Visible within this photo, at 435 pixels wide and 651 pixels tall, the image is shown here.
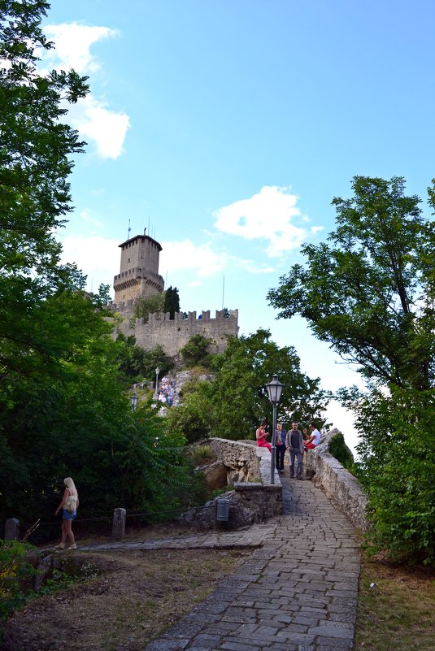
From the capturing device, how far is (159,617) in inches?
210

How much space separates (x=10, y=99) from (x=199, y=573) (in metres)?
7.12

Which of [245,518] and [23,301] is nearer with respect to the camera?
[23,301]

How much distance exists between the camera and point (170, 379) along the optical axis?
5641 cm

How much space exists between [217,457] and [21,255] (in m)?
12.9

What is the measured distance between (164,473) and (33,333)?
5.74 meters

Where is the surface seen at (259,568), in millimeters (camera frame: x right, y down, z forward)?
(567, 3260, 7039)

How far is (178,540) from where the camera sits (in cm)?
1002

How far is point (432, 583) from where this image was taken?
21.4 feet

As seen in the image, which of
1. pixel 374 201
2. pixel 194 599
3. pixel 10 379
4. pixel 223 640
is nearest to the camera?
pixel 223 640

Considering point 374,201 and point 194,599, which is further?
point 374,201

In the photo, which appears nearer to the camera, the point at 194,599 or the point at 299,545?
the point at 194,599

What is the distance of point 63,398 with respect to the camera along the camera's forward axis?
1241 cm

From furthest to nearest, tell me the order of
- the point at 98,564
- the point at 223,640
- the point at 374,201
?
the point at 374,201
the point at 98,564
the point at 223,640

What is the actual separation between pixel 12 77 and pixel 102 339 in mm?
11100

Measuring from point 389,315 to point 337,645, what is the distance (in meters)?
14.1

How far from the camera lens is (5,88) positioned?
319 inches

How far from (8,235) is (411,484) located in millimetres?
7646

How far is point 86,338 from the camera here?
437 inches

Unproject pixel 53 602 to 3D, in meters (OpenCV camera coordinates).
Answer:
(-1.89, 3.19, 6.03)

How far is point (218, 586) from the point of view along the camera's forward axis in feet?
20.8

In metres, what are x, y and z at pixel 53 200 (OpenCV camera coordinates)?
(-2.84, -2.17, 9.08)

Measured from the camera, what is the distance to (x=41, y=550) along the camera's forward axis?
9.27 m
